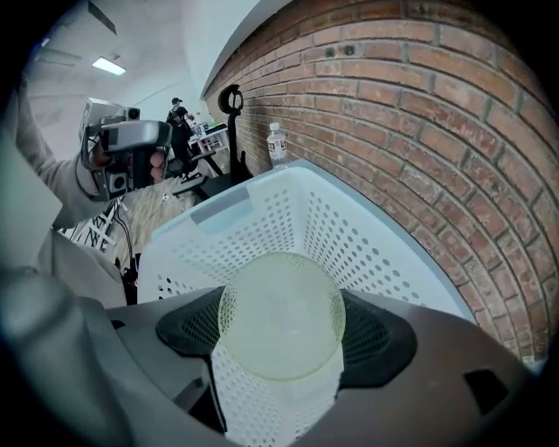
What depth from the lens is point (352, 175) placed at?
0.434 metres

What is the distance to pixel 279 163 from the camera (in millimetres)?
486

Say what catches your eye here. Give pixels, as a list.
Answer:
- cup (281, 314)

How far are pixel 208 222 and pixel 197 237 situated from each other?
3.0 cm

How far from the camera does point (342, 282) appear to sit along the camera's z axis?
21.5 centimetres

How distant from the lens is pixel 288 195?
0.206 meters

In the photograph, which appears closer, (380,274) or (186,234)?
(380,274)

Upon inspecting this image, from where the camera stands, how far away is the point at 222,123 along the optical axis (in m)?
1.673

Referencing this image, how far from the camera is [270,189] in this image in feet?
0.607

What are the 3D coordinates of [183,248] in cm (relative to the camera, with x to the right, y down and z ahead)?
(-13.9, 3.6, 16.6)

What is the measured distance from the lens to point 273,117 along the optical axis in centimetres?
66.5

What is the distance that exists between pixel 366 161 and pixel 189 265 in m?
0.534

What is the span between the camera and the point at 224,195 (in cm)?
16.2

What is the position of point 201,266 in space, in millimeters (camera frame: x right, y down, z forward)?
(-134, 74, 202)

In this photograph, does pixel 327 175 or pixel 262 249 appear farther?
pixel 327 175

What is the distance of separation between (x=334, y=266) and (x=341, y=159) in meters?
0.415

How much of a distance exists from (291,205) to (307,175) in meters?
0.064

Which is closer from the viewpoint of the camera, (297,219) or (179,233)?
(179,233)
